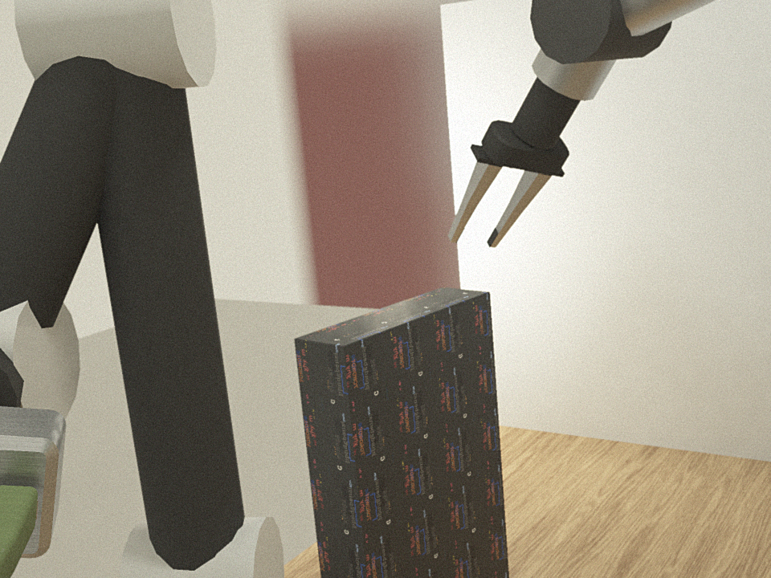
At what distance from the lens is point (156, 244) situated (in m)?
0.546

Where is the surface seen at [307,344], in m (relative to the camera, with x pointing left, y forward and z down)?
(0.062, 0.747, 0.044)

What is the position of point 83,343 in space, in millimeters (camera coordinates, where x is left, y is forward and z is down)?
(1896, 5908, 345)

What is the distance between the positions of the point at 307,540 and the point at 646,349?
6.773 ft

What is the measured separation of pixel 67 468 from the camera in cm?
385.0

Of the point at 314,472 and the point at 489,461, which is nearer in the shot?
the point at 314,472

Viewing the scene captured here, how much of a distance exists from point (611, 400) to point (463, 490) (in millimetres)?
459

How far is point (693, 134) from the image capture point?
3.651ft

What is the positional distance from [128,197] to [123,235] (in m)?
0.023

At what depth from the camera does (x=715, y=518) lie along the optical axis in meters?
1.022

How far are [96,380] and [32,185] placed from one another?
4.794m

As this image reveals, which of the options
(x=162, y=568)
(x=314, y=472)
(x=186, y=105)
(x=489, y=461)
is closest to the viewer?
(x=186, y=105)

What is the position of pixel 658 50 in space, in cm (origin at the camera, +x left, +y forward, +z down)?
(-32.2, 111.3, -28.1)

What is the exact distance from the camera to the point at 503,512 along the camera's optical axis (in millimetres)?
903

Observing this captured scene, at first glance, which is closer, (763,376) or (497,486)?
(497,486)

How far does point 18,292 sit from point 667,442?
0.917 m

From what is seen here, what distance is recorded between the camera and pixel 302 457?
374.5cm

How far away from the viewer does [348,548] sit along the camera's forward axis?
30.22 inches

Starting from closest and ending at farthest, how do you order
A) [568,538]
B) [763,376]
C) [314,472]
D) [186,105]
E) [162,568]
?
[186,105] < [162,568] < [314,472] < [568,538] < [763,376]

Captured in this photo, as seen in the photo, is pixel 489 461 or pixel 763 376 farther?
pixel 763 376

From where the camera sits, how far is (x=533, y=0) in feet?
2.670

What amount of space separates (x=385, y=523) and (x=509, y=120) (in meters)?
0.642

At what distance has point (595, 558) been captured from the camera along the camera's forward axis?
37.83 inches
